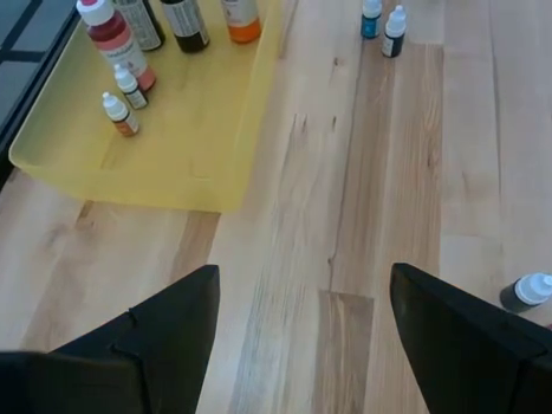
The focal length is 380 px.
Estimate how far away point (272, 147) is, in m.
0.35
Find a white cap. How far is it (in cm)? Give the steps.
Position in the image: (537, 284)
Edges: (534, 273), (534, 304)
Apparent size = 304 - 273 = 31 px
Real size ≈ 1.9 cm
Depth = focal length * real size / apparent size = 380 * 1.9 / 31 = 23.3 cm
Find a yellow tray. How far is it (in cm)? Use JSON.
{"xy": [77, 142], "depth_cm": 37.5}
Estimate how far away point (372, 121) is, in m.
0.35
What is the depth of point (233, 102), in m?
0.38
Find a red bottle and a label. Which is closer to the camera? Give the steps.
Red bottle: at (109, 30), depth ≈ 33.0 cm
Label: at (182, 28), depth ≈ 38.5 cm
Compare the depths: 33.0 < 38.5
Answer: red bottle
